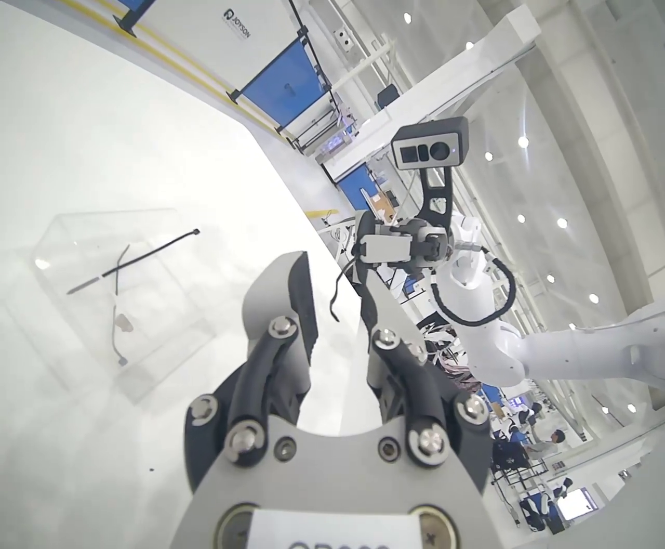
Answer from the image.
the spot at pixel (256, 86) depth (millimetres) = 2832
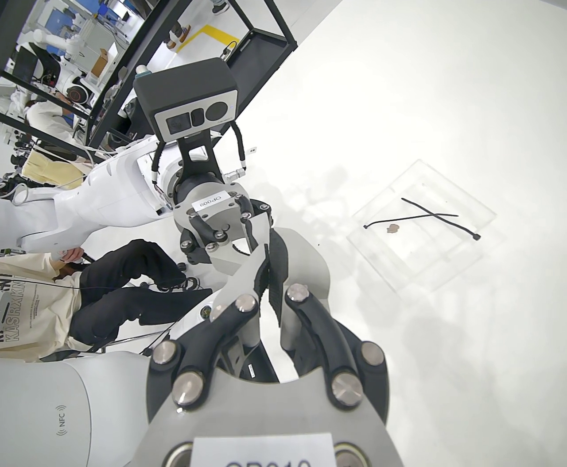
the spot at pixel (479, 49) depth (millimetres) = 252
